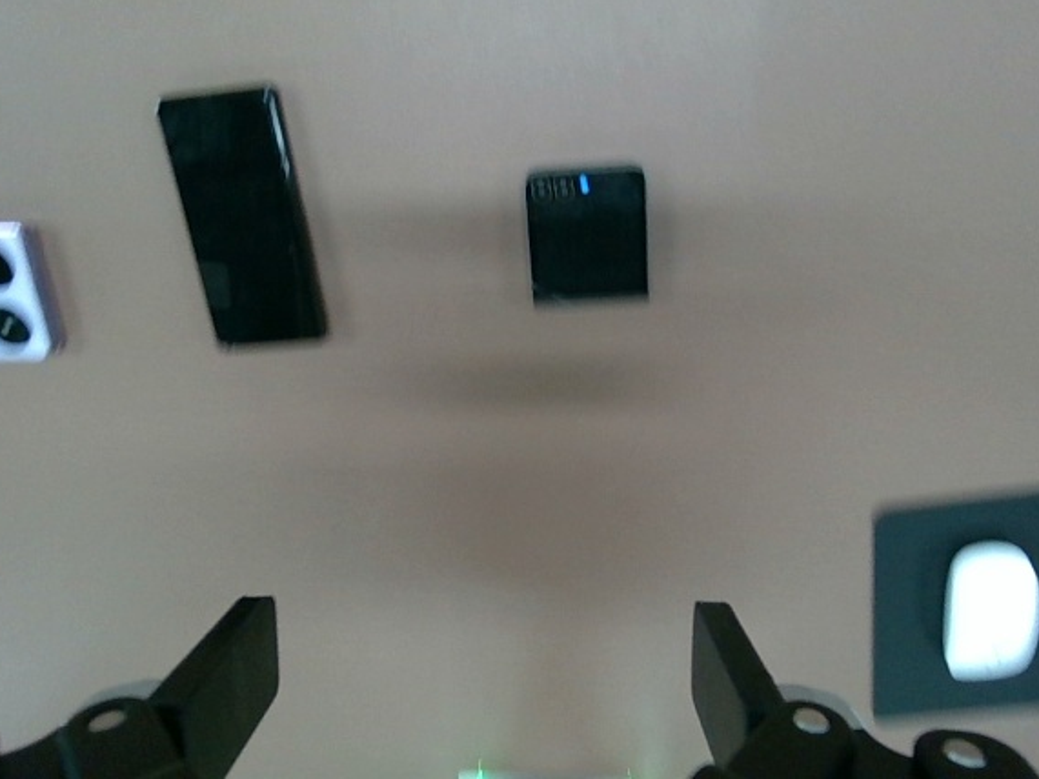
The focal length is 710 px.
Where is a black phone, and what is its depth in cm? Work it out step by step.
Location: (228, 146)
Endpoints: (215, 93), (271, 341)
Apparent size = √((271 − 215)² + (341 − 93)²) = 254 px
True size ≈ 15.3 cm
Depth = focal length × true size / apparent size = 710 × 15.3 / 254 = 42.8 cm
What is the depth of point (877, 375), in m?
0.46
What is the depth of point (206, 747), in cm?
11.9
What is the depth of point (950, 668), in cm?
52.1
